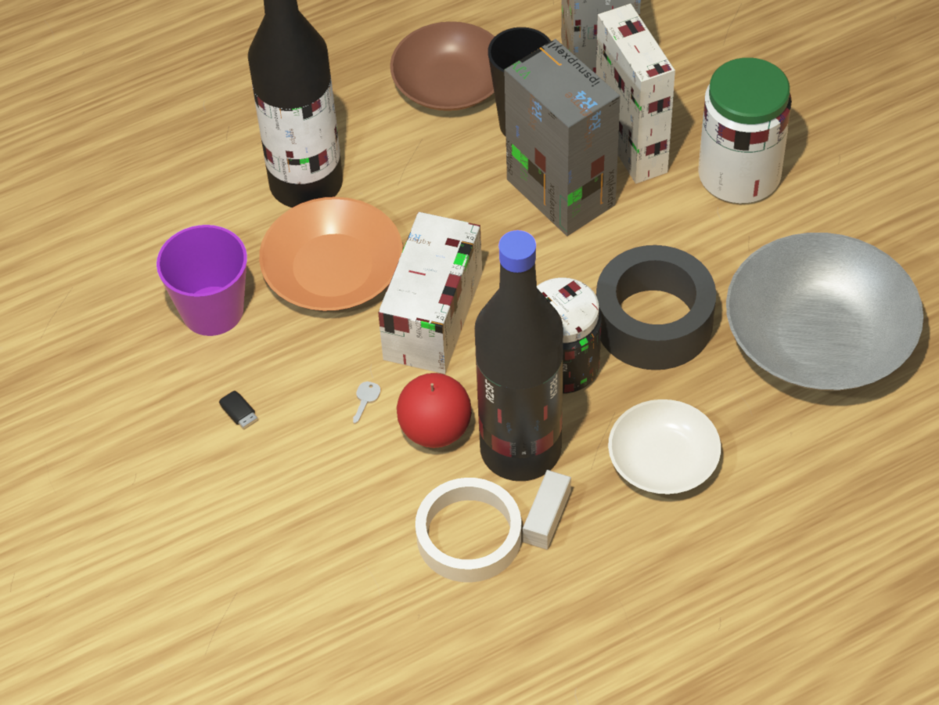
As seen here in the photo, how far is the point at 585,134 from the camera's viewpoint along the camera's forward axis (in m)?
1.98

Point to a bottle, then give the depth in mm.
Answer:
(519,369), 1771 mm

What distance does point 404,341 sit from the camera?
1964 millimetres

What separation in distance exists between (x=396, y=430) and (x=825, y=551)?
40.9 centimetres

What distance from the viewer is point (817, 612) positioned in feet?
6.01

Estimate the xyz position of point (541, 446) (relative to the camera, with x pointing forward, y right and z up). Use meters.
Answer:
(1.878, 0.064, -0.085)

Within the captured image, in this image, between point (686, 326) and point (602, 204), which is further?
point (602, 204)

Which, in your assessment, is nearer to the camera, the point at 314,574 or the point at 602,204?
the point at 314,574

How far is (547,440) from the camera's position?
6.158ft

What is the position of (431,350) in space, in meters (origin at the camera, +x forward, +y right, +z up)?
(1.963, -0.036, 0.002)

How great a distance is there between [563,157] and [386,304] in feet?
0.73

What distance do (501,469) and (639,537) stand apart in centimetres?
14.0

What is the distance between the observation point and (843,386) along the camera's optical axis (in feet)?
6.28

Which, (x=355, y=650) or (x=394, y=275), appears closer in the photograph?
(x=355, y=650)

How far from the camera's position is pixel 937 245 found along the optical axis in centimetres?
206.2

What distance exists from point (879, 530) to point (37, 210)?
0.89 m

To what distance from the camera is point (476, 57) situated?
2215mm

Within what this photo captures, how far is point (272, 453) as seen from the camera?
1.94 metres
